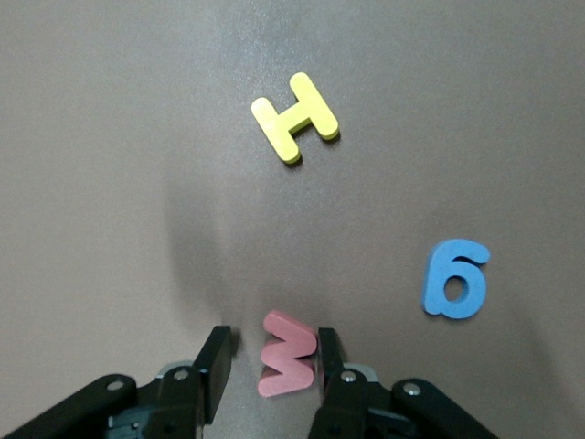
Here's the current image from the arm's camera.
[request] Guess how far the table @ [110, 137] is from the lens.
(A) 6.9 in (B) 71.8 in (C) 32.9 in (D) 15.1 in
[reply] (A)
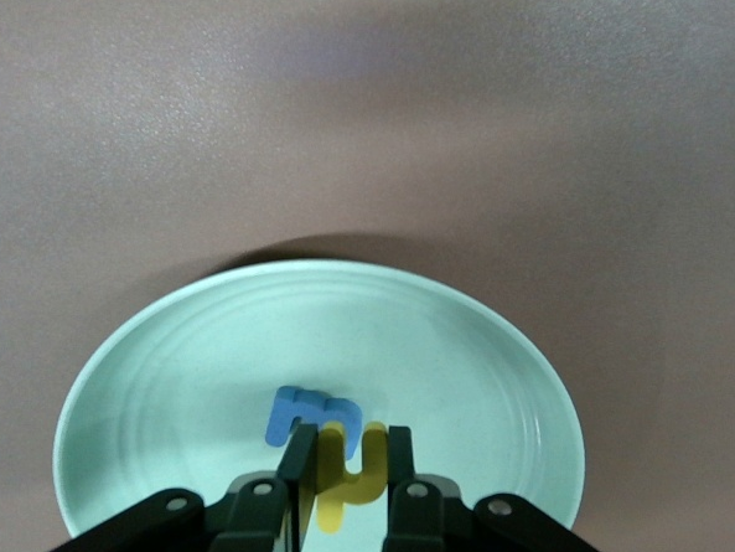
[request] Guess how far the spot at pixel [391, 321] is from the lens.
(A) 26.4 in (B) 13.7 in (C) 7.1 in (D) 51.2 in
[reply] (C)
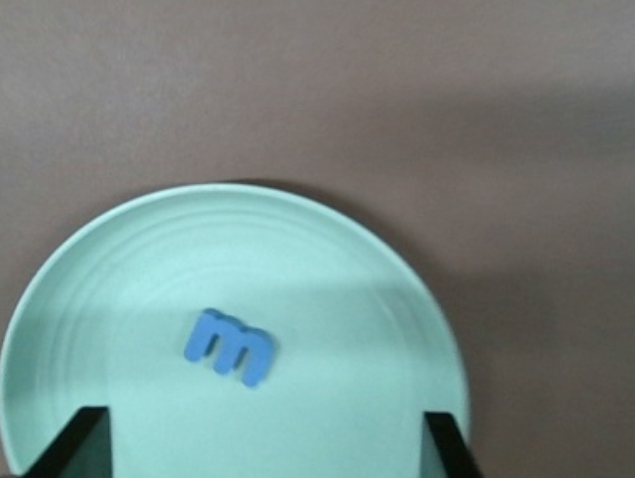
[request] Guess how far the green plate @ [103, 337] is from the lens.
(A) 22.3 in (B) 11.5 in (C) 43.0 in (D) 83.1 in
[reply] (B)
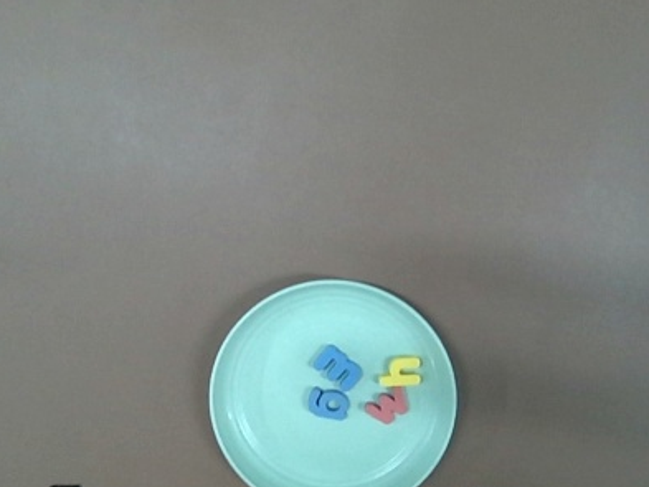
[request] Guess how far the lowercase letters @ [390, 405] is from the lens.
(A) 53.6 in (B) 33.3 in (C) 20.7 in (D) 86.2 in
[reply] (C)
